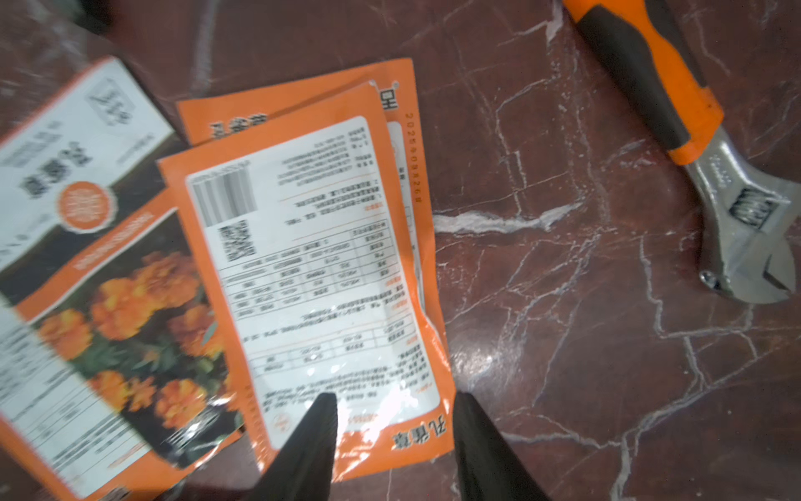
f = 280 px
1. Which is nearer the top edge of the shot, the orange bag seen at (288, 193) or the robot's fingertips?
the orange bag seen at (288, 193)
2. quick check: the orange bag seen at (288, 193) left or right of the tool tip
left
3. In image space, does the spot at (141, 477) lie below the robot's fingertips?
yes
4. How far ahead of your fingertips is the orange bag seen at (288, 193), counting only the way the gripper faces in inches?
2.8
